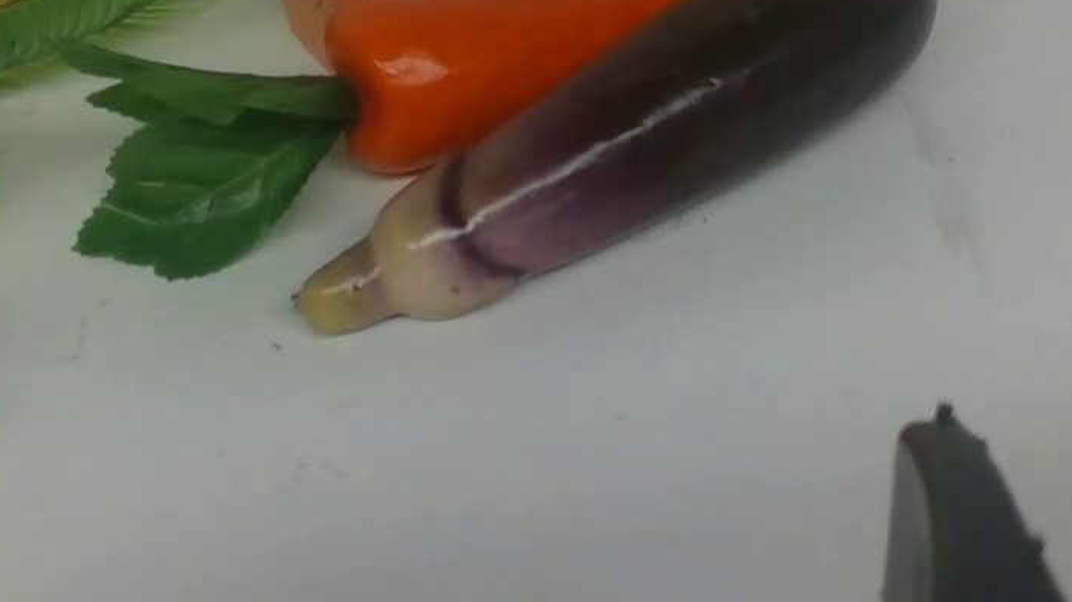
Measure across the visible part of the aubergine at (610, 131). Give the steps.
Physical span: about 3.6 cm
Endpoints: (576, 75), (663, 217)
Span in the image = sqrt((663 - 576)^2 + (217 - 75)^2) = 167 px
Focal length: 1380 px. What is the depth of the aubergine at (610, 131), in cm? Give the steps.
Distance from the camera = focal length * physical span / span in the image = 1380 * 3.6 / 167 = 29.7 cm
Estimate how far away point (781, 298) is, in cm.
29.2
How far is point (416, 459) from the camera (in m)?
0.267
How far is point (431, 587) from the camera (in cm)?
24.6
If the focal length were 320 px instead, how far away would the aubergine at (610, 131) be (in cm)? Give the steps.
Distance from the camera = focal length * physical span / span in the image = 320 * 3.6 / 167 = 6.9 cm
